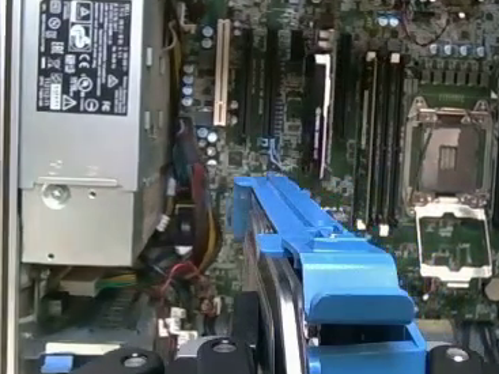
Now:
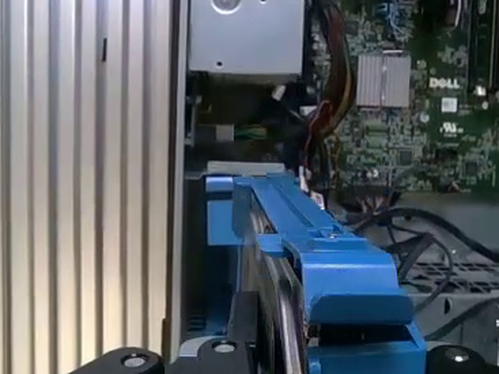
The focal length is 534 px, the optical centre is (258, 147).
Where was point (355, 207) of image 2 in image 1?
hidden
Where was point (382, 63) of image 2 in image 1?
hidden
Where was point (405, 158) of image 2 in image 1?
hidden
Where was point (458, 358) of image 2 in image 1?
on the gripper
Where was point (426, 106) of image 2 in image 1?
hidden
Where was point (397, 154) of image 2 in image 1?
hidden
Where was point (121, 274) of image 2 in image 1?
out of view
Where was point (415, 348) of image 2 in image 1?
on the gripper
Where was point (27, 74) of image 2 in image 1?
out of view
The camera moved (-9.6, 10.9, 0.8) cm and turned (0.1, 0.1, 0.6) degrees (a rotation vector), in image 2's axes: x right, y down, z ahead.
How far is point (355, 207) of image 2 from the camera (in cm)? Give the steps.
In image 1: hidden, so can't triangulate
Depth ≈ 44.8 cm
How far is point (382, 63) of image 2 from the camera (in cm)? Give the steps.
In image 1: hidden, so can't triangulate
Depth ≈ 43.6 cm
